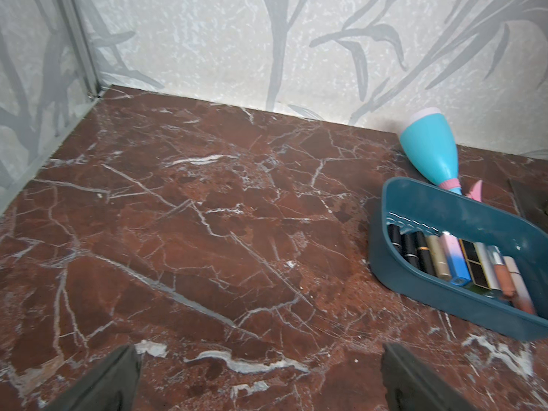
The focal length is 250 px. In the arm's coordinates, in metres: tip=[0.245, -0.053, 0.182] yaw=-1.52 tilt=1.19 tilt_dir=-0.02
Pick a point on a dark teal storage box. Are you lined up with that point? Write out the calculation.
Dark teal storage box: at (412, 200)
Spot straight below the gripper: (227, 409)
Gap right in the picture ≈ 0.270 m
Gap up in the picture ≈ 0.250 m
Picture right, in the arm's axes = (cos(yaw), sin(yaw)) = (cos(-1.52), sin(-1.52)) = (0.051, -0.999)
Picture up, in the arm's axes = (-sin(yaw), cos(yaw)) = (0.999, 0.051)
Move = gap right × picture right + gap up × picture up = 0.270 × (0.051, -0.999) + 0.250 × (0.999, 0.051) = (0.264, -0.257) m
New position = tip + move = (0.245, -0.053) + (0.264, -0.257) = (0.509, -0.310) m
Distance to move = √(0.264² + (-0.257)²) = 0.368 m
Lined up (within 0.02 m)? 0.368 ≥ 0.02, so no
